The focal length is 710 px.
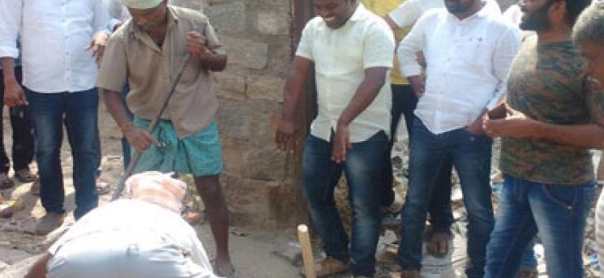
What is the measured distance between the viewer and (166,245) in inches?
89.9

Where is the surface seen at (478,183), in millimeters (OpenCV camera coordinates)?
(901, 227, 3618)

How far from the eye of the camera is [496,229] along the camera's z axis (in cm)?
315

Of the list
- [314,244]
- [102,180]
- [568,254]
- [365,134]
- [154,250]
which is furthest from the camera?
[102,180]

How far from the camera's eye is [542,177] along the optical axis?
288 cm

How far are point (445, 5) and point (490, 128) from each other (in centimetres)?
98

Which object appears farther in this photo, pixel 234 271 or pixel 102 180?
pixel 102 180

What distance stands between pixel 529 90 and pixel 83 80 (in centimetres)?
278

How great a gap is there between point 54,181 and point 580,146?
3.25 metres

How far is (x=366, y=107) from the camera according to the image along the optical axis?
3.64 m

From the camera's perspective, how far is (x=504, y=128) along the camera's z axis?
9.24 ft

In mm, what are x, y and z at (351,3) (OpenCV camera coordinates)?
(260, -711, 3703)

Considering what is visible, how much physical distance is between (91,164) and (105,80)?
0.94 meters

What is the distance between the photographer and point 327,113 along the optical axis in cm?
382

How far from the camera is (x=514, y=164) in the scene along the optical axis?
2987mm

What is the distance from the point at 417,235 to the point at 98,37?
2.27 meters

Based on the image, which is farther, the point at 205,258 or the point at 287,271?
the point at 287,271

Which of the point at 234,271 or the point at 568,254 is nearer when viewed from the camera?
the point at 568,254

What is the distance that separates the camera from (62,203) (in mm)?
4678

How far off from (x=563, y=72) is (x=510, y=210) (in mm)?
660

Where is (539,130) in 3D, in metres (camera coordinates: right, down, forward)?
(0.93, -0.03, 2.76)

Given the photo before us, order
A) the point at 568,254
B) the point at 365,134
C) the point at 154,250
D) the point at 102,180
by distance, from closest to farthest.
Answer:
the point at 154,250 → the point at 568,254 → the point at 365,134 → the point at 102,180

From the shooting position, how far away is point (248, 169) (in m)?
4.71
